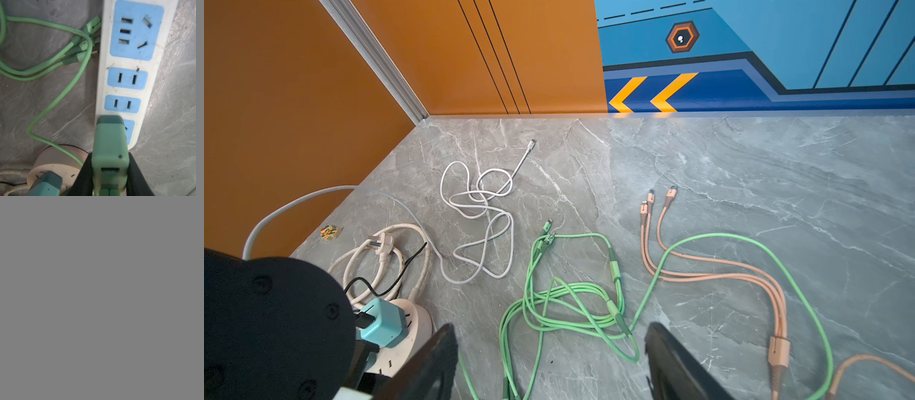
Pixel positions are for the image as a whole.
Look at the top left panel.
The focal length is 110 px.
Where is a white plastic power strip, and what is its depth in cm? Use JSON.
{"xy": [126, 92], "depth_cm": 9.4}
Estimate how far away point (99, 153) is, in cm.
6.6
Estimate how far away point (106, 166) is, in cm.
6.5
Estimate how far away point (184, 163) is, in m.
0.18
